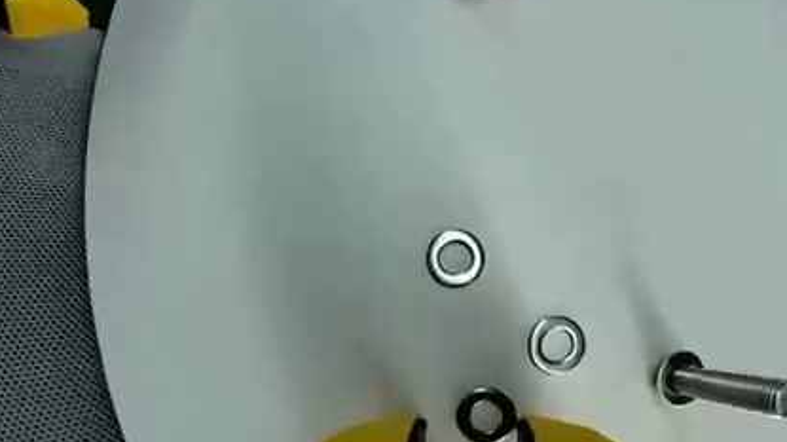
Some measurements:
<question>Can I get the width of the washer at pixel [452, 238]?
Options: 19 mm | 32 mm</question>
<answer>19 mm</answer>
